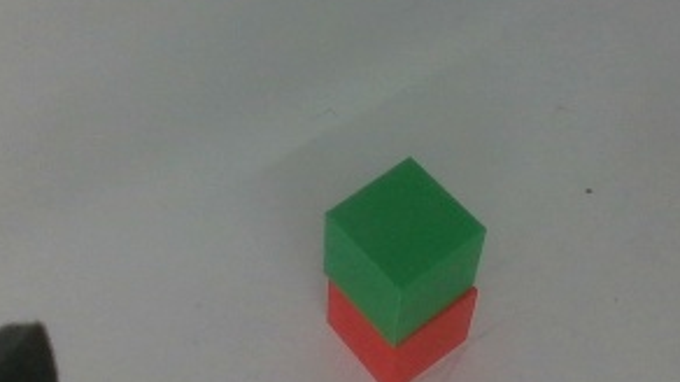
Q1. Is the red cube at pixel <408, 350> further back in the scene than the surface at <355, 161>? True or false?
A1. false

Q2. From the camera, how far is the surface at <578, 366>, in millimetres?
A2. about 530 millimetres

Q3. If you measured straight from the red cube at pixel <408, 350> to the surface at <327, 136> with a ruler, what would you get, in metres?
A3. about 0.182 metres

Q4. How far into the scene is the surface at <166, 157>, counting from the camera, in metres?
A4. about 0.616 metres

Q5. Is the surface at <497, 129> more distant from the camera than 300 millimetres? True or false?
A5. true

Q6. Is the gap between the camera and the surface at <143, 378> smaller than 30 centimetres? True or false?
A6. false

